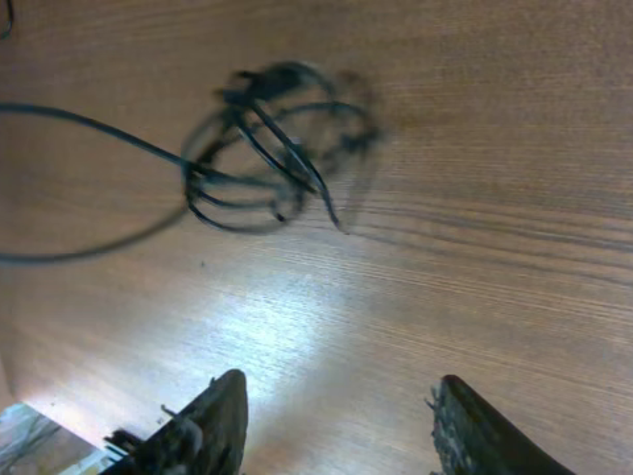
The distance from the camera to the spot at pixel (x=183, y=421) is 0.07 m.
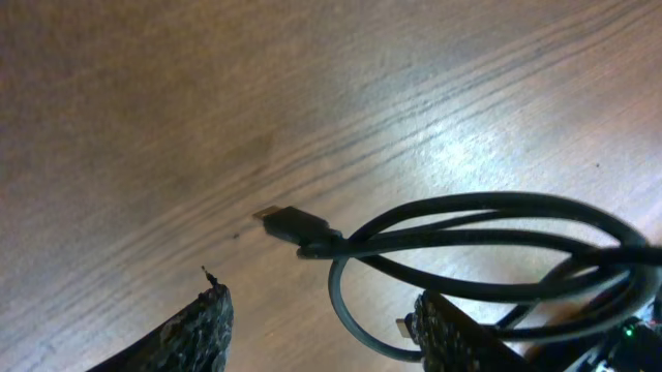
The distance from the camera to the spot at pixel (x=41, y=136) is 0.13 m.
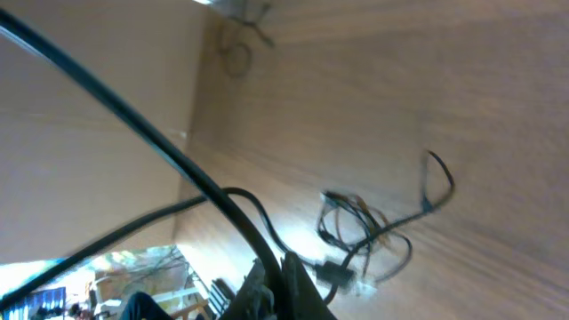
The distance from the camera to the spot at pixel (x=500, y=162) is 0.30 m.
